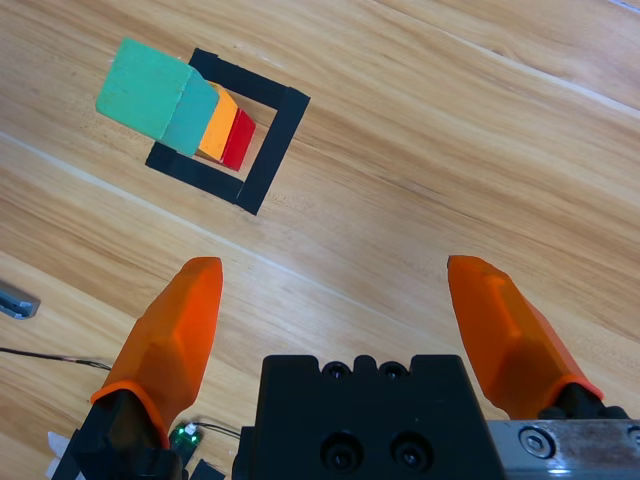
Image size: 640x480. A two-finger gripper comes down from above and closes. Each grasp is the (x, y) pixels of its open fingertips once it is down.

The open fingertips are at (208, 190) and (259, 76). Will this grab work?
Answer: No

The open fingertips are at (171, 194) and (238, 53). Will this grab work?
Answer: Yes

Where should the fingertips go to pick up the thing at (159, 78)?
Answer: [[141, 162], [185, 48]]

